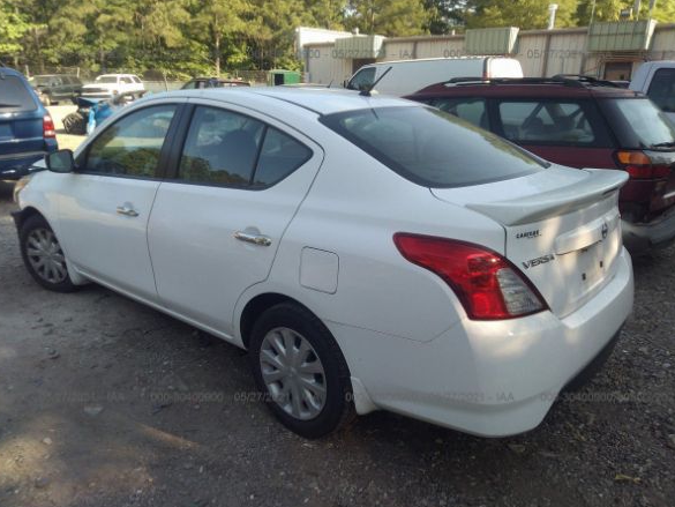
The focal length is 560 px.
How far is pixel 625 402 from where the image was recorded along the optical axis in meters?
3.06

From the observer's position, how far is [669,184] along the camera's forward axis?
182 inches

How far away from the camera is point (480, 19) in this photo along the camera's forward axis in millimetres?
41235

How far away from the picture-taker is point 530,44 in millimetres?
25728

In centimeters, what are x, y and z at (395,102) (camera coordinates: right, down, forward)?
(33, -87, 324)

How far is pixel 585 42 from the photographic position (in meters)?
24.3

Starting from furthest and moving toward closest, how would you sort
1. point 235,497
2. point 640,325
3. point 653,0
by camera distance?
1. point 653,0
2. point 640,325
3. point 235,497

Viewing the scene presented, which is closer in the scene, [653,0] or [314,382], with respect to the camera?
[314,382]

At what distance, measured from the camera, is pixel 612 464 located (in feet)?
8.44

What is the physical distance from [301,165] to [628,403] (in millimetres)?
2176

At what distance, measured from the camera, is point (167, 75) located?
44.4 meters

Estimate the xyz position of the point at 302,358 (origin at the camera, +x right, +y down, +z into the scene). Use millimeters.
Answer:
(-161, 488, 2611)

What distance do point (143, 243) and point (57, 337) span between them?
1098 millimetres

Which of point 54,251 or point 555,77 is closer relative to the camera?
point 54,251

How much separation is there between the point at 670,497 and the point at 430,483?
1.01 m

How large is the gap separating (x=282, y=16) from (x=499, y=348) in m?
46.8

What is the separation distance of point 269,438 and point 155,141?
6.14 ft

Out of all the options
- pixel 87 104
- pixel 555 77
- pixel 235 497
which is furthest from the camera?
pixel 87 104

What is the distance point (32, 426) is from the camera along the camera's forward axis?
285 cm

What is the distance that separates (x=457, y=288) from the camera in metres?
2.05

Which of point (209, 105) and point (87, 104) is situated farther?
point (87, 104)

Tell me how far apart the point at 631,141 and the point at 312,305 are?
340 centimetres

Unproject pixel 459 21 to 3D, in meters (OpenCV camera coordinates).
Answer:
(11.64, -22.06, 53.67)
